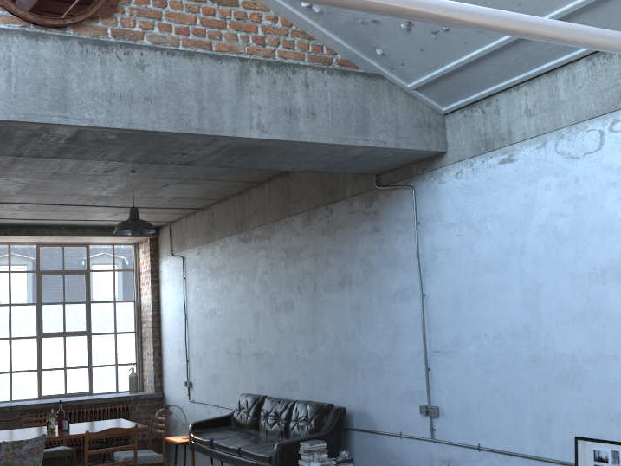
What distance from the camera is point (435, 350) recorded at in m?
7.27

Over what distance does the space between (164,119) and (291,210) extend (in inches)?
161

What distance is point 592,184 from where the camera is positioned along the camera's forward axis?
5745mm

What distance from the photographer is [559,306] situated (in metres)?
6.00

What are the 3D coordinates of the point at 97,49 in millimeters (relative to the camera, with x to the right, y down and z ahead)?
(-1577, -1356, 5611)

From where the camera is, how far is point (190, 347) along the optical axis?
12.8 meters

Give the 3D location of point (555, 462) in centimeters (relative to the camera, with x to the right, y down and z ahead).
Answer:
(187, 175, 598)

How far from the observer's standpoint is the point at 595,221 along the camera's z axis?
5719 millimetres

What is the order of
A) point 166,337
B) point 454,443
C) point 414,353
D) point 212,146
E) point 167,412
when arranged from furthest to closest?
1. point 166,337
2. point 167,412
3. point 414,353
4. point 454,443
5. point 212,146

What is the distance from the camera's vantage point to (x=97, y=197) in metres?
10.9

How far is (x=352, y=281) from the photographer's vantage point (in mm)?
8518

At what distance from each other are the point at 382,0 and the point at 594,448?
4111mm

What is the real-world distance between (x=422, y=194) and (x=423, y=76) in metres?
1.22

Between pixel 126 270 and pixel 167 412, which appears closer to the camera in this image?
pixel 167 412

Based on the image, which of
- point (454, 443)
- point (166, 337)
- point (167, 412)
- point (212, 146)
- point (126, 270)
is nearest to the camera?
point (212, 146)

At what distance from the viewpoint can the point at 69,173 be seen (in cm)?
922

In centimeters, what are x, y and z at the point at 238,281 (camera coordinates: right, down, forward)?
(-105, 70, 1112)

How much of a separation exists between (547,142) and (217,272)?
6687 mm

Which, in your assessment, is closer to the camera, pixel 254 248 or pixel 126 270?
pixel 254 248

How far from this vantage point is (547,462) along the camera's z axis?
608 cm

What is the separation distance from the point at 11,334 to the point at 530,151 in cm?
1049

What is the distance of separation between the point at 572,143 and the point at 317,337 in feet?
13.8

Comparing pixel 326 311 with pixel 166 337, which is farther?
pixel 166 337
